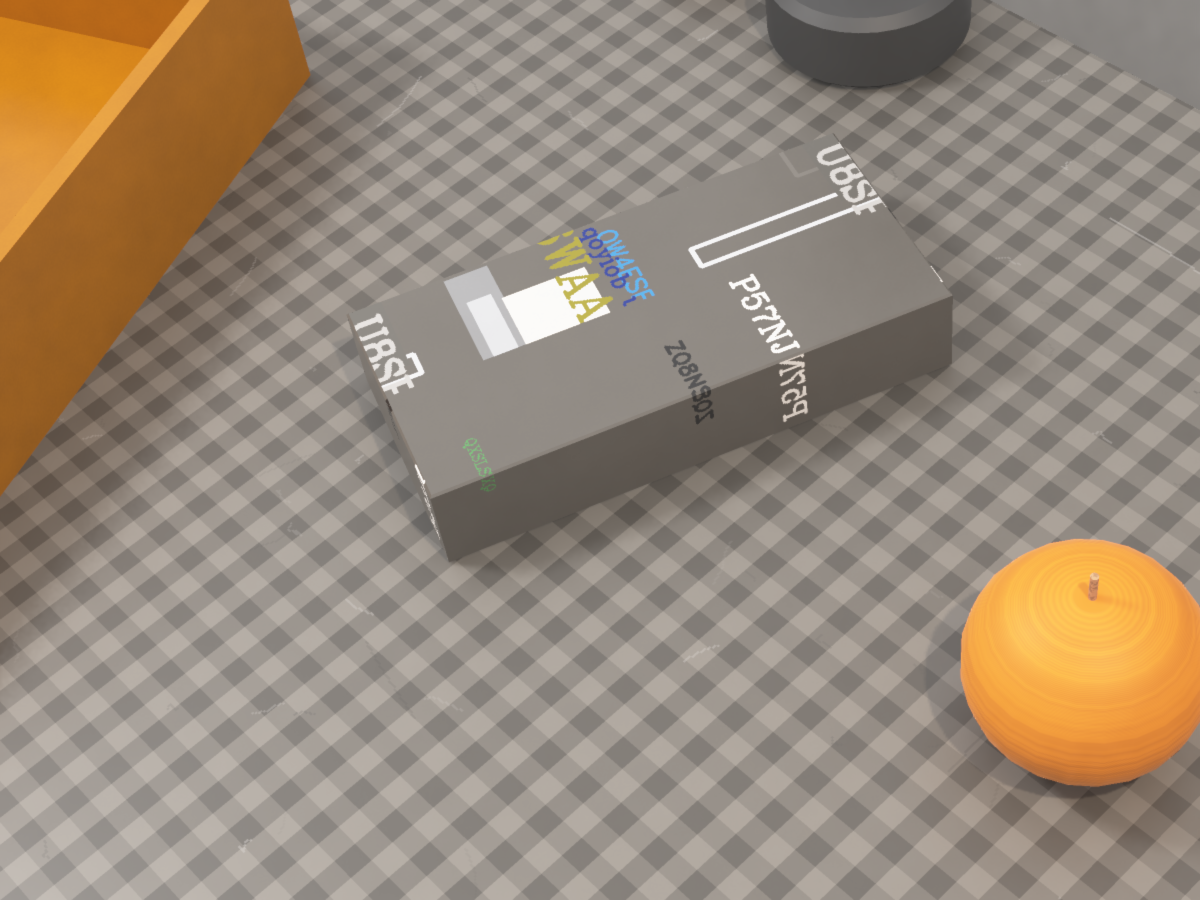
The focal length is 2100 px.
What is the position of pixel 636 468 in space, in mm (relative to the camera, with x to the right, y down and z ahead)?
(12, 6, 708)

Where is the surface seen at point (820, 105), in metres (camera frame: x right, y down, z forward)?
(0.087, -0.136, 0.826)

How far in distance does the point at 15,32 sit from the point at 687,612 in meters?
0.433

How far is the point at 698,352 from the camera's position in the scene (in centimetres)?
70.3

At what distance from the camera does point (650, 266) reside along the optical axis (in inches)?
28.77

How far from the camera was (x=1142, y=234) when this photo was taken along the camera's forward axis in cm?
76.3

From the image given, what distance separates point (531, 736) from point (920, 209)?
10.25 inches

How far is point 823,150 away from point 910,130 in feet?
0.225

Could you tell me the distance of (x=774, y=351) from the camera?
2.295ft

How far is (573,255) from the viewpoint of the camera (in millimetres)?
739

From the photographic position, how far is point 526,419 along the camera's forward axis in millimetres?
694

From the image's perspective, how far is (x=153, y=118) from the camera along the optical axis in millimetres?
778

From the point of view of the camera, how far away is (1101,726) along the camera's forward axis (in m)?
0.581

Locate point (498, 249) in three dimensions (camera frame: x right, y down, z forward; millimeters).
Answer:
(-39, -76, 797)

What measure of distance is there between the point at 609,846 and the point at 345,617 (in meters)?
0.126

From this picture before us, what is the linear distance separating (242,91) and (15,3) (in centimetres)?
14.6

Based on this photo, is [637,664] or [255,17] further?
[255,17]

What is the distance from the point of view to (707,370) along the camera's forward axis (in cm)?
69.8

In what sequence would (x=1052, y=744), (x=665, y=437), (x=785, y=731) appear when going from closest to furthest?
(x=1052, y=744), (x=785, y=731), (x=665, y=437)

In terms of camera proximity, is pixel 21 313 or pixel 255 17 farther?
pixel 255 17

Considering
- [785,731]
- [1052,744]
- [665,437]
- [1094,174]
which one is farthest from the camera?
[1094,174]

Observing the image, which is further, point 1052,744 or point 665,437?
point 665,437

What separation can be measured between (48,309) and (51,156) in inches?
5.23
